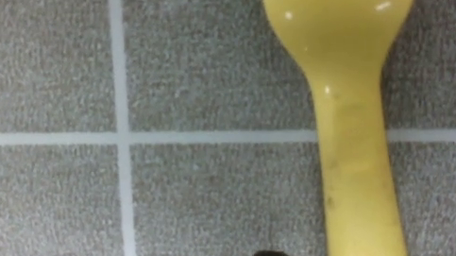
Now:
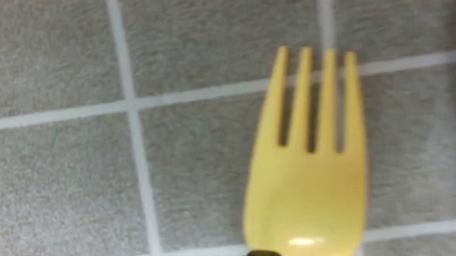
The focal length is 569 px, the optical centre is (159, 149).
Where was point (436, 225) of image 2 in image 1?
out of view
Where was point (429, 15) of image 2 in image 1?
out of view
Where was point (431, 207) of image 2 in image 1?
out of view
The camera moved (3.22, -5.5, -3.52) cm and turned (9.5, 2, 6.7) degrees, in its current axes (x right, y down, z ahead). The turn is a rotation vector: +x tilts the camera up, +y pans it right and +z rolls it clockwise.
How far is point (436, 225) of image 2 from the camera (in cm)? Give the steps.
Same point in image 1: out of view, so can't triangulate
Estimated depth: about 15.3 cm
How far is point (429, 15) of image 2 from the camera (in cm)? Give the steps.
Same point in image 1: out of view, so can't triangulate
Estimated depth: about 14.9 cm
